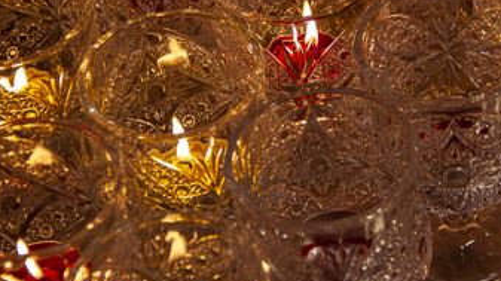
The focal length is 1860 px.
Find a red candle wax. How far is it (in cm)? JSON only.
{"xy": [308, 58], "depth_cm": 81.4}
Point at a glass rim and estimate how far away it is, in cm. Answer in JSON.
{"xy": [333, 223], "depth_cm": 70.9}
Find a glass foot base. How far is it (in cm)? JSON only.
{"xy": [480, 252], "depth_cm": 85.4}
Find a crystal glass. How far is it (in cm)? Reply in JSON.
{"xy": [464, 118], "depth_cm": 75.8}
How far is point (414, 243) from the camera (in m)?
0.740
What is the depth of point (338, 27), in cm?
80.7
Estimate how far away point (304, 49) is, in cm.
81.1
